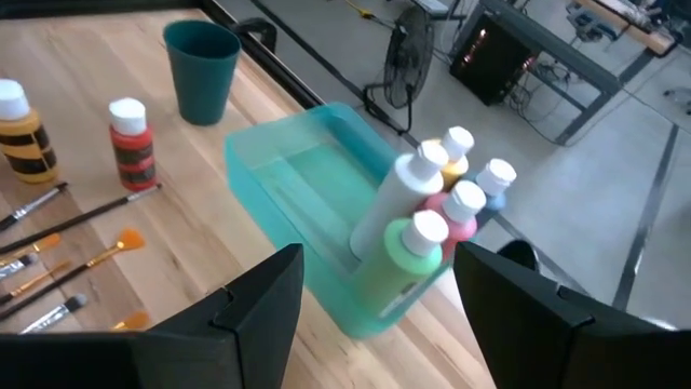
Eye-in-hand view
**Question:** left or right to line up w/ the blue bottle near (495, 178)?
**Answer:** Right, judging by the image.

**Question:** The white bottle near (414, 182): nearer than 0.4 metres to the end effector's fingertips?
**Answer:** yes

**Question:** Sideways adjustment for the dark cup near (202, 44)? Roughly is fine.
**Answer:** Just about 0.20 metres to the left.

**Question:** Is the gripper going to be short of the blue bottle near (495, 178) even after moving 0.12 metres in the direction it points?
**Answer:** yes

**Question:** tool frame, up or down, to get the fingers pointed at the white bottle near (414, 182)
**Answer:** It's down.

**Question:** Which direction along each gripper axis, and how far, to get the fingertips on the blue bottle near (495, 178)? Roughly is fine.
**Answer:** The gripper should go 0.12 metres to the right, 0.04 metres down and 0.21 metres forward.

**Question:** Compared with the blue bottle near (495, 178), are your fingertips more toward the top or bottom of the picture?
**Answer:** The fingertips are nearer the bottom of the picture than the blue bottle near (495, 178).

